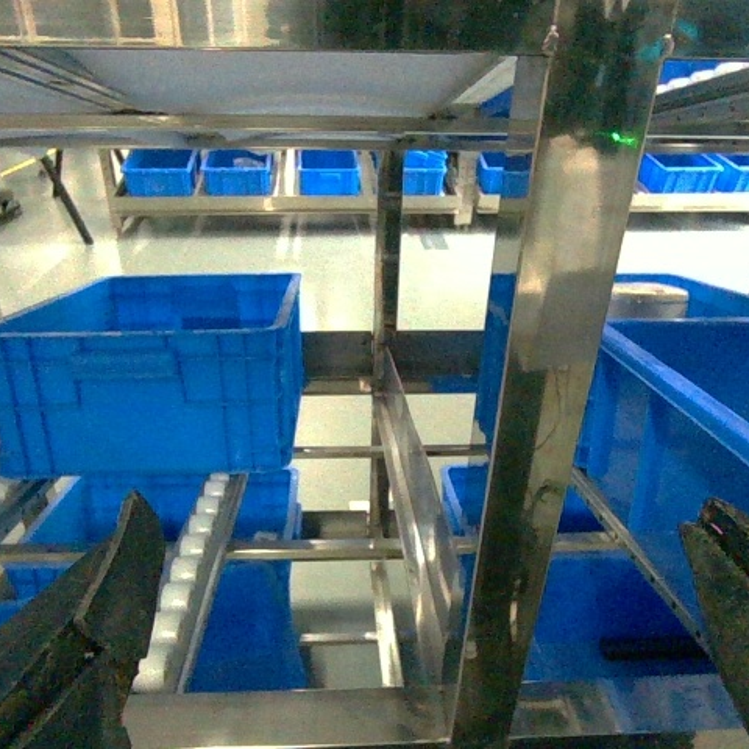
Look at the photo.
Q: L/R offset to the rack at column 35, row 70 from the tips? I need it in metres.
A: 0.155 m left
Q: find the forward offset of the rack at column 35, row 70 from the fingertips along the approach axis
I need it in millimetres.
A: 227 mm
